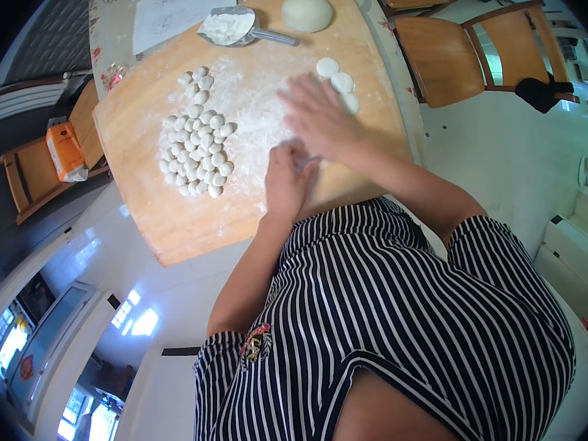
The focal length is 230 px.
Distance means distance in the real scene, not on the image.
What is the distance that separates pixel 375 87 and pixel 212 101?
32.9 cm

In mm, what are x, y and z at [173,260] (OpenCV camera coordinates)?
(-333, 108, 553)

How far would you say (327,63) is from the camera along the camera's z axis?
35.4 cm

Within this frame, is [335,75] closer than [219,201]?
Yes

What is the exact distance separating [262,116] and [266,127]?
0.03 m

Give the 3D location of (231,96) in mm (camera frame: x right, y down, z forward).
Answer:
(-126, -248, 389)

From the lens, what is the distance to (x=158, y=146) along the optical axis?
433mm

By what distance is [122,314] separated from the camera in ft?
13.11

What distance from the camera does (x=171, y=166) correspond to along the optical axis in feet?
1.42

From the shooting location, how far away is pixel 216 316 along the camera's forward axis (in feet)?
1.00

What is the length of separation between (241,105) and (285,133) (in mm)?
107

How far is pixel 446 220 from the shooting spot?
261mm

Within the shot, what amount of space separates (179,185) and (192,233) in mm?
123

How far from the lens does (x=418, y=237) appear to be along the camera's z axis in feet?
1.19

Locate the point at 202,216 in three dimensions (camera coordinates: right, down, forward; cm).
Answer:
(-20.9, -1.0, 48.8)

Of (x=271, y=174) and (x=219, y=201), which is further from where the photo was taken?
(x=219, y=201)

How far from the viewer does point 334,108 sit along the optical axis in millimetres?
347

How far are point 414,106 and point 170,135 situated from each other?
54.6cm

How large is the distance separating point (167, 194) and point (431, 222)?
0.54m

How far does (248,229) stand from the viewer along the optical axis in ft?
1.70
